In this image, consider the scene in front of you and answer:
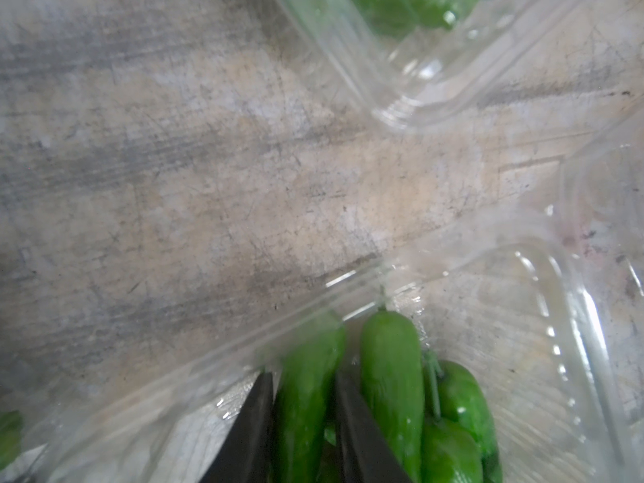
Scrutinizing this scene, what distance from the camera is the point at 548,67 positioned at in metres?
0.13

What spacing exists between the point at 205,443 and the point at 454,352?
0.12 metres

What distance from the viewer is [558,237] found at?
0.459ft

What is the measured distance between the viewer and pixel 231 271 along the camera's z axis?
0.352 feet

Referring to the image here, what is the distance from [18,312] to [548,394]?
23.6 cm

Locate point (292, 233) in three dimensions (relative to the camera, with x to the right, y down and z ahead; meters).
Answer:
(-0.013, -0.003, 0.112)

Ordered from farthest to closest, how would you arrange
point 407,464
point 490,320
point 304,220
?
point 490,320, point 304,220, point 407,464

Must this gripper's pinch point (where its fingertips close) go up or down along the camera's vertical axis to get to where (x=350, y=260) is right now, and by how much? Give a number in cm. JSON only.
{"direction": "up", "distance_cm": 4.1}

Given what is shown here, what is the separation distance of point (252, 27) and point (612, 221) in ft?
0.63

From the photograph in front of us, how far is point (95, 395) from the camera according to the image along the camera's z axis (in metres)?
0.10

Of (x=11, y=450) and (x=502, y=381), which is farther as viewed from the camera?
(x=502, y=381)

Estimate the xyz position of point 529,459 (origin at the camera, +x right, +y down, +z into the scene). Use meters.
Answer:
(0.105, 0.104, 0.148)

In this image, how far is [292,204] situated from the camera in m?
0.11

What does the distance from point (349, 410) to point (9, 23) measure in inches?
6.35

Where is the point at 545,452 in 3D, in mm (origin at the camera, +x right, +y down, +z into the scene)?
(115, 102, 150)

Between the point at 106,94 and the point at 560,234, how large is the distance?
0.675 feet

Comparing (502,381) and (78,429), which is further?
(502,381)

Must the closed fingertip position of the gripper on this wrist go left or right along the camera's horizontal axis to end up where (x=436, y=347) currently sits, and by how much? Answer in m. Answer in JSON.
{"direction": "right", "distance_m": 0.059}

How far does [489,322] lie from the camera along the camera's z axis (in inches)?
5.33

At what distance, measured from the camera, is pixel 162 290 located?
10.2cm

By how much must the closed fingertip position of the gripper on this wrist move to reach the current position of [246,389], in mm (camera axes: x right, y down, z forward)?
(-26, 9, 16)

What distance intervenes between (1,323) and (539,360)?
0.23 meters

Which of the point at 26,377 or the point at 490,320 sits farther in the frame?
the point at 490,320

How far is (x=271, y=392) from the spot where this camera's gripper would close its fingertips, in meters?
0.01

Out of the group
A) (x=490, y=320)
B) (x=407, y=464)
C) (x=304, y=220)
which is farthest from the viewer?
(x=490, y=320)

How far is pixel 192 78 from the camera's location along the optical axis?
3.88 inches

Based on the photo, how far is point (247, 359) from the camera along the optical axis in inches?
4.39
